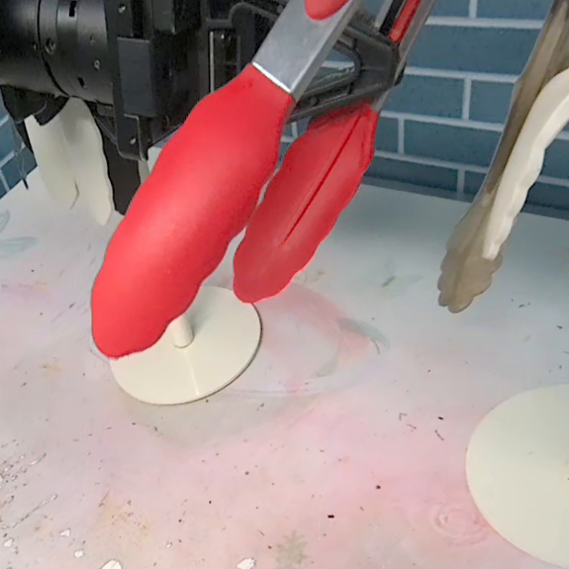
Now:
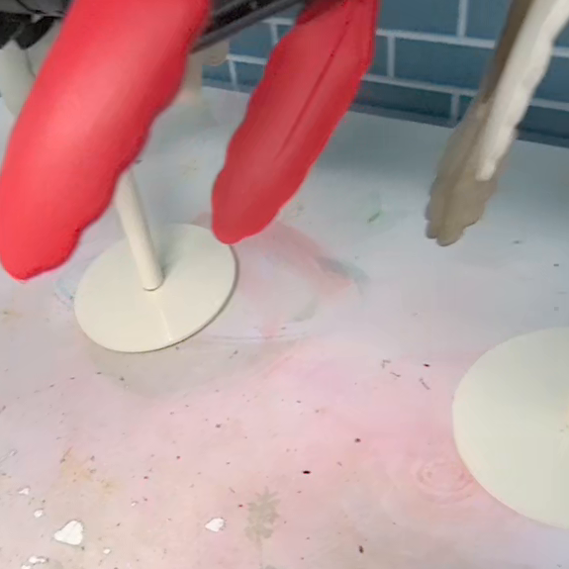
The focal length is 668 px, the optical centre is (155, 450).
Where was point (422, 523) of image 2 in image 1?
[440, 565]
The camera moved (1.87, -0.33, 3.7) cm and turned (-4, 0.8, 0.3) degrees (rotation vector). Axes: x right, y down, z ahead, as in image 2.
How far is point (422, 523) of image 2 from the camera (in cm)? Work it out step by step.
In image 1: (440, 565)
Lens distortion: small, but non-square pixels can throw off triangulation
Depth ≈ 40.0 cm
